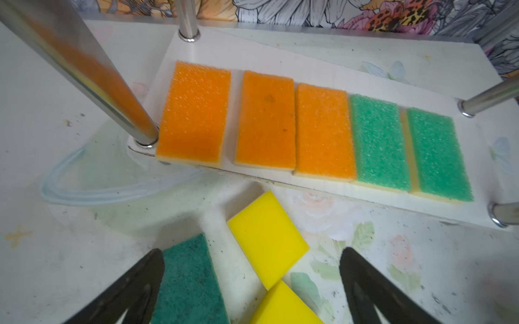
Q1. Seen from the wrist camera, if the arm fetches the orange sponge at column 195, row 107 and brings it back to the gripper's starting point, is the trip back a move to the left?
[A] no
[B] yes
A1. [A] no

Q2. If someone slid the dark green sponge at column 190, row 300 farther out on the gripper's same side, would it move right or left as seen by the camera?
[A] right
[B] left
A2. [B] left

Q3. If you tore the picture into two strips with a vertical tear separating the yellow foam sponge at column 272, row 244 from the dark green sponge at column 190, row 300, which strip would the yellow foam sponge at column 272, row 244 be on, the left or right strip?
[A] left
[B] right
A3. [B] right

